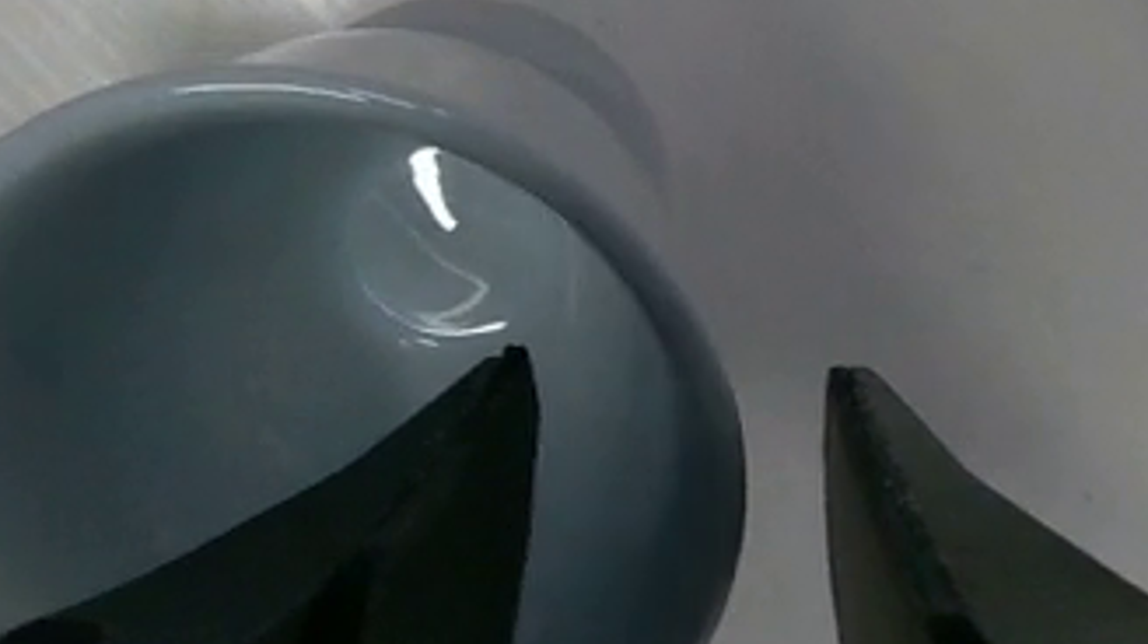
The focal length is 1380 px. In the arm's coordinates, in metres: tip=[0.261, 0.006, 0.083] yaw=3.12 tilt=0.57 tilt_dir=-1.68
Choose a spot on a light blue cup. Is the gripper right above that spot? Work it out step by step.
Light blue cup: pixel (117, 334)
Going straight down, the gripper lands at: (675, 392)
Error right in the image ≈ -0.066 m
Error up in the image ≈ 0.001 m
Image right, in the arm's axes = (cos(yaw), sin(yaw)) = (cos(3.12), sin(3.12)) = (-1.000, 0.022)
Image up, in the arm's axes = (-sin(yaw), cos(yaw)) = (-0.022, -1.000)
Move = error right × image right + error up × image up = -0.066 × (-1.000, 0.022) + 0.001 × (-0.022, -1.000) = (0.066, -0.002) m
New position = tip + move = (0.261, 0.006) + (0.066, -0.002) = (0.327, 0.004) m
Length of the move = √(0.066² + (-0.002)²) = 0.066 m
Lined up (within 0.02 m)? 0.066 ≥ 0.02, so no
